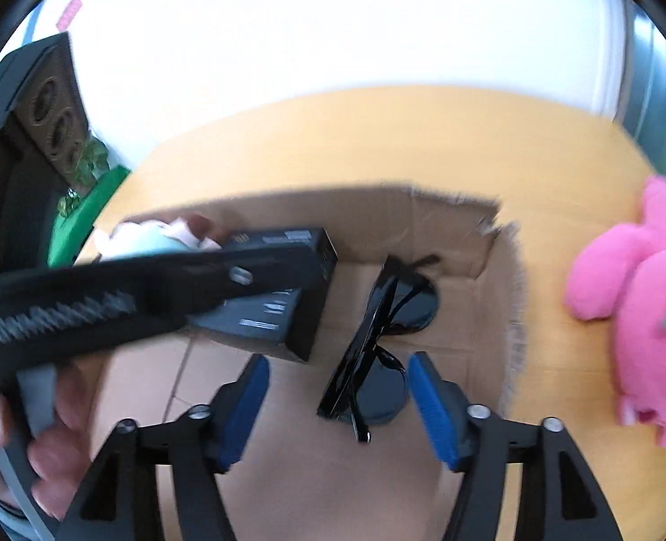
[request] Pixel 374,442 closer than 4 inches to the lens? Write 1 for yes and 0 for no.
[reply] 0
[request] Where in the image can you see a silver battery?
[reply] silver battery not visible
